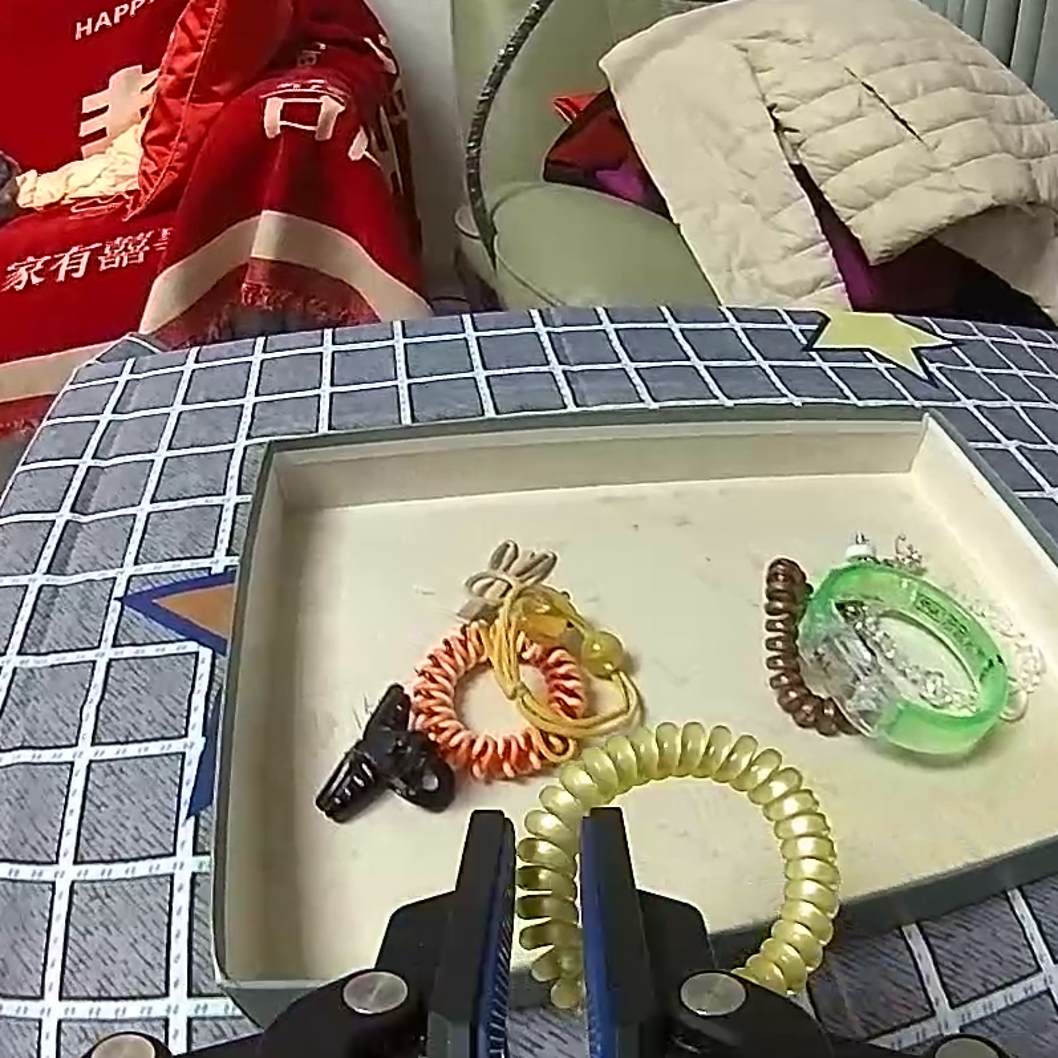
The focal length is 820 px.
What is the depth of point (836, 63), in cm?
61.6
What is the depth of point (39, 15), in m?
0.946
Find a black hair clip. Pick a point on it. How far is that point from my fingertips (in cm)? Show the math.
Where the fingertips would meet: at (548, 838), depth ≈ 13.1 cm
Black hair clip: at (396, 761), depth ≈ 21.9 cm
Forward = object depth - fingertip depth = 21.9 - 13.1 = 8.8 cm
Right of the fingertips ≈ -4.2 cm
Down from the fingertips ≈ 0.2 cm
Total distance = sqrt(forward^2 + right^2 + down^2) = sqrt(8.8^2 + (-4.2)^2 + 0.2^2) = 9.8 cm
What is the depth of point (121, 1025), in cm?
17.2
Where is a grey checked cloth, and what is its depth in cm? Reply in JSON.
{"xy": [35, 899], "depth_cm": 19.3}
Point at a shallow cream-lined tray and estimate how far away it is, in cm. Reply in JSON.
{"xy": [661, 515], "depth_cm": 32.2}
